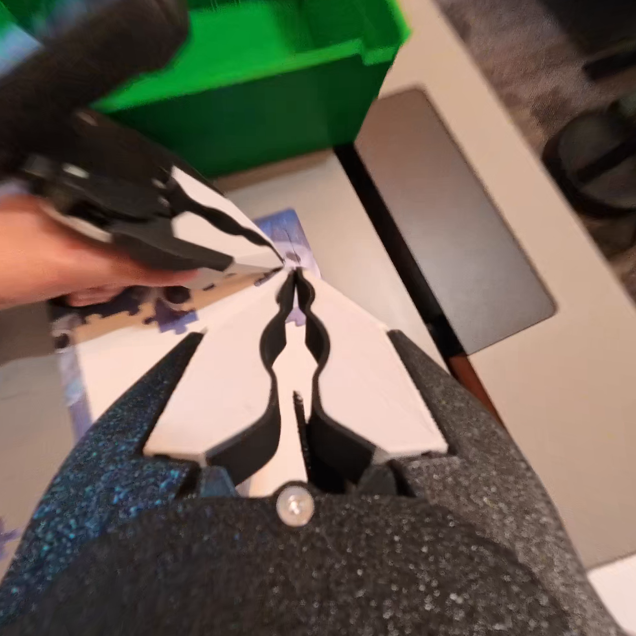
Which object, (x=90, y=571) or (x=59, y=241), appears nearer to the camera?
(x=90, y=571)

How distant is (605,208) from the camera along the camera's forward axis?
3.685ft

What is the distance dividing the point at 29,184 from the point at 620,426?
416 mm

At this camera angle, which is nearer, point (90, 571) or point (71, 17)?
point (90, 571)

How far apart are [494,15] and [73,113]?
174.9cm

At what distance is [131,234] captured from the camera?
0.146 metres

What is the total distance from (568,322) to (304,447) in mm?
245

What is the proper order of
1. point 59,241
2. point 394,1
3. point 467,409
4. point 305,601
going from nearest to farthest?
point 305,601
point 467,409
point 59,241
point 394,1

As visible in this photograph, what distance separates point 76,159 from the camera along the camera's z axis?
0.136 m

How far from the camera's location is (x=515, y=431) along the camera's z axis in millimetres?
263

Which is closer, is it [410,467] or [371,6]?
[410,467]

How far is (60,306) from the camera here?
0.784 ft

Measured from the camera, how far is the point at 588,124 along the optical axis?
1084 mm

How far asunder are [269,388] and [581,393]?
0.300m

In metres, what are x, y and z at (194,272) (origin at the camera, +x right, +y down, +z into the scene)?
(-0.085, -0.031, 0.208)

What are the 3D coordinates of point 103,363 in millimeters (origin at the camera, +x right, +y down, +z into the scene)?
(-167, 35, 236)

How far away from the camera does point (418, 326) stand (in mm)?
270

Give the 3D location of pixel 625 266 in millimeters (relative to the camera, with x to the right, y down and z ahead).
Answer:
(1002, -174, 1101)

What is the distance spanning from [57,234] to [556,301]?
365 mm

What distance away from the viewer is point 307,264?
26.9cm

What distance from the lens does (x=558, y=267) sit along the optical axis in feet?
0.961

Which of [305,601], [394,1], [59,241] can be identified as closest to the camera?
[305,601]

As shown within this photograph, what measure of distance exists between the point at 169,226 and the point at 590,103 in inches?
65.30
